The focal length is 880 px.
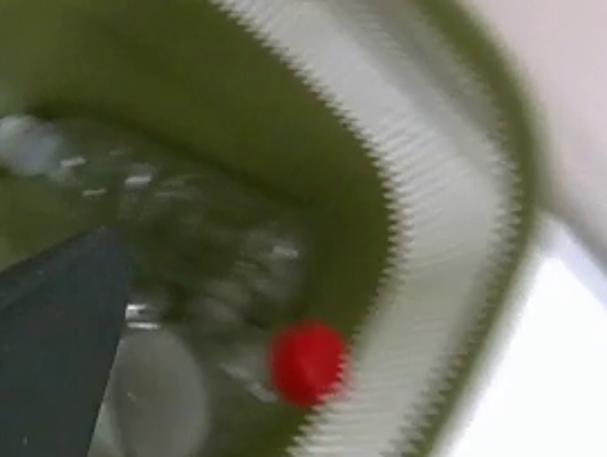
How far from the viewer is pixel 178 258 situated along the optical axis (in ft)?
1.57

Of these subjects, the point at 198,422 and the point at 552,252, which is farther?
the point at 552,252

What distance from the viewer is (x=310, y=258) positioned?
1.494 feet

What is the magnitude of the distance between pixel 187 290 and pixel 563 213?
439mm

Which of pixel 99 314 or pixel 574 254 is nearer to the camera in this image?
pixel 99 314

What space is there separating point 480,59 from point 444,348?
0.409 feet

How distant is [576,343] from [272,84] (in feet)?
1.36

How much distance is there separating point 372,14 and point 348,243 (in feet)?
1.05

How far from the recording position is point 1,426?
0.11 meters

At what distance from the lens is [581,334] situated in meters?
0.74

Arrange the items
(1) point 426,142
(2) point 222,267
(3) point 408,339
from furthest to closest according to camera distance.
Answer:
(1) point 426,142
(2) point 222,267
(3) point 408,339

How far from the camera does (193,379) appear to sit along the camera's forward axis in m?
0.41

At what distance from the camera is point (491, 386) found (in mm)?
680

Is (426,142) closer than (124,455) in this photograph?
No

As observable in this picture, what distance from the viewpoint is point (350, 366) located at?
0.39 m

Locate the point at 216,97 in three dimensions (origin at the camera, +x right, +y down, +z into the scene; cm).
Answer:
(-4.5, -7.0, 47.1)

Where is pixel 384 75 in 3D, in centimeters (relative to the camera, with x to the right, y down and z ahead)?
(6.7, -12.8, 72.0)

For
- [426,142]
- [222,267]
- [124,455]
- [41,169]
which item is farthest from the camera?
[426,142]

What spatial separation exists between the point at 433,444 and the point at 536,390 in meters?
0.43

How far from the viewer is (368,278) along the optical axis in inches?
17.10

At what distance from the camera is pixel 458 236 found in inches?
14.92

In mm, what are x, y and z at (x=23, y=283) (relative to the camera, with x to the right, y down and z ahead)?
(-36, 7, 122)

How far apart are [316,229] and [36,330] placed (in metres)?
0.34
